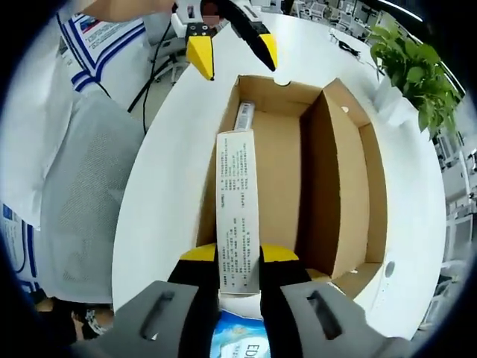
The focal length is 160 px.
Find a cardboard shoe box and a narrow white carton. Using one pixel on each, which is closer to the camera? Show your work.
Cardboard shoe box: pixel (323, 205), depth ≈ 19.0 cm
Narrow white carton: pixel (235, 194), depth ≈ 9.8 cm
Compare the depths: 9.8 < 19.0
Closer: narrow white carton
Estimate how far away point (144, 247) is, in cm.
22.5
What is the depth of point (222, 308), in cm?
18.9
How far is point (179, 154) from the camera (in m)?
0.285
